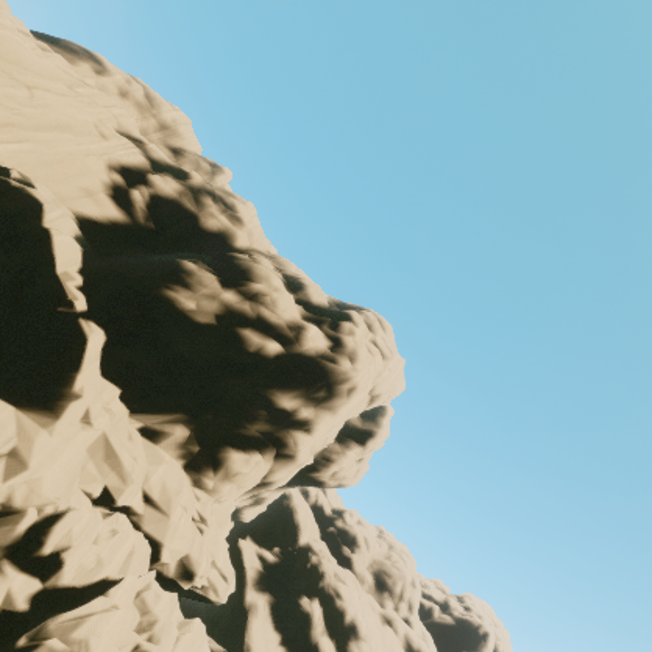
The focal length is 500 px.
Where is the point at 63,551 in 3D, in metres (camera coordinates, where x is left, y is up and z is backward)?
(7.26, -6.29, -15.38)

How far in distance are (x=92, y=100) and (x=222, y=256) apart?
13.2 m

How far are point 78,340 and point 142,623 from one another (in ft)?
32.0

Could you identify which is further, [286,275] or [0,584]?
[286,275]

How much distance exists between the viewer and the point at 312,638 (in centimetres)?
3637

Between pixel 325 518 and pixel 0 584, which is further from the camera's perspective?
pixel 325 518

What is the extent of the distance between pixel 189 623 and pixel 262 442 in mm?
7749

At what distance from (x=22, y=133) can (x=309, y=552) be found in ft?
123

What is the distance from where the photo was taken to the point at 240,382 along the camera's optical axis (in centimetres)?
2405

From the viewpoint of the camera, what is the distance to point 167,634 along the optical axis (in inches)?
650

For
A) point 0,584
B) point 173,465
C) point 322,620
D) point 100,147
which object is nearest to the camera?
point 0,584

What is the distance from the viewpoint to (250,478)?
23.9 meters

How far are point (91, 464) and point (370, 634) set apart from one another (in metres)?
30.0

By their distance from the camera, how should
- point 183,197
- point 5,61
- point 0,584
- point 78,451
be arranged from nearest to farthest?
1. point 0,584
2. point 78,451
3. point 5,61
4. point 183,197

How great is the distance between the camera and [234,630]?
35.8m

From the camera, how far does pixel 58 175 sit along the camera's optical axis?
2602 centimetres

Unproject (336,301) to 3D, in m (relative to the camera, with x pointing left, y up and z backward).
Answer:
(-0.79, 1.67, -33.50)

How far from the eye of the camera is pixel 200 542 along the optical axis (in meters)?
20.5

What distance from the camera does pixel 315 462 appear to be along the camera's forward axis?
31558 millimetres

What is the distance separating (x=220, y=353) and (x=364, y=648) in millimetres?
26991

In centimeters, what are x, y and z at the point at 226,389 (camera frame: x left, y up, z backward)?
(446, -287, -2402)

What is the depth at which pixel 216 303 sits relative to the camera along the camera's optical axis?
23873 mm

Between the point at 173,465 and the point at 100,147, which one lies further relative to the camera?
the point at 100,147
